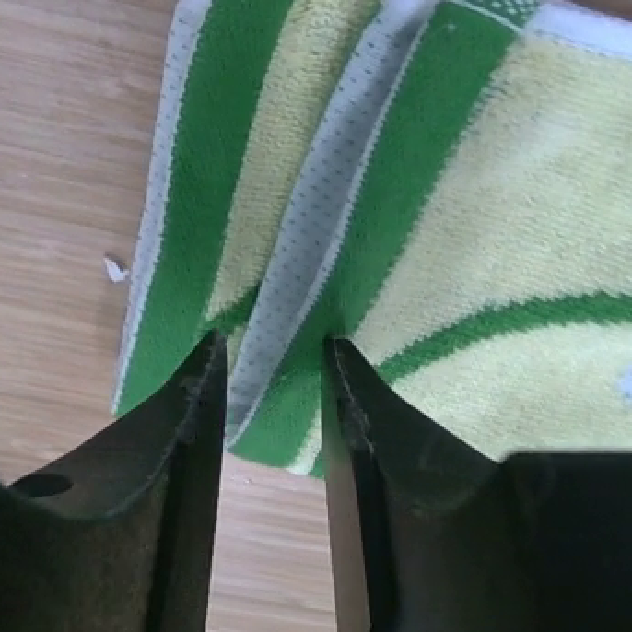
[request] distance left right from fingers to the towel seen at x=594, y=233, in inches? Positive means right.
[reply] +2.5
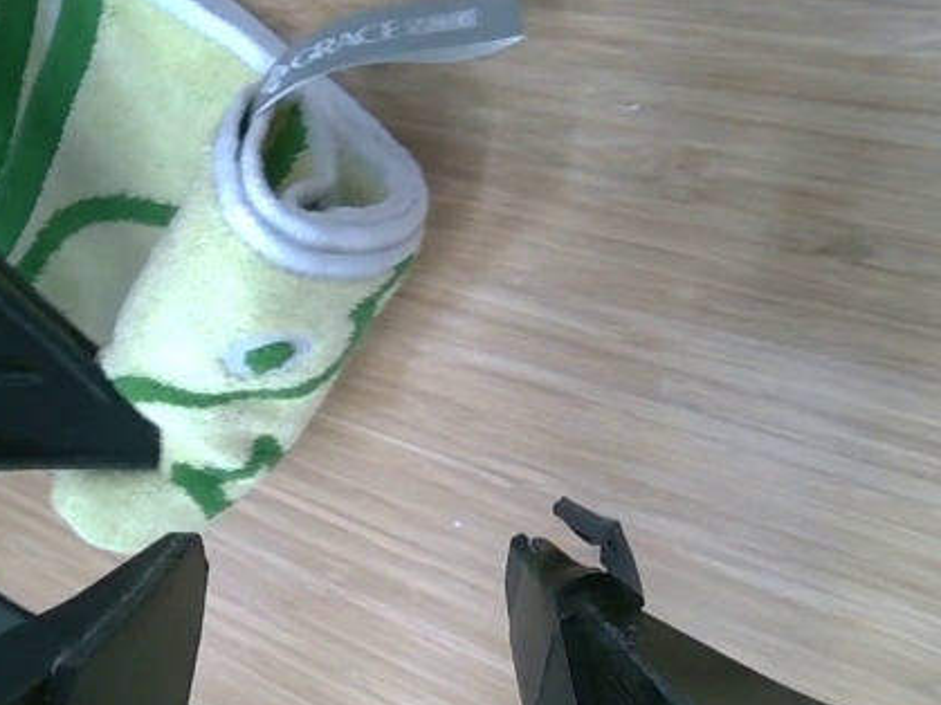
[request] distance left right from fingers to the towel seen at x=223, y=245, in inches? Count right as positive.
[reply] -1.1
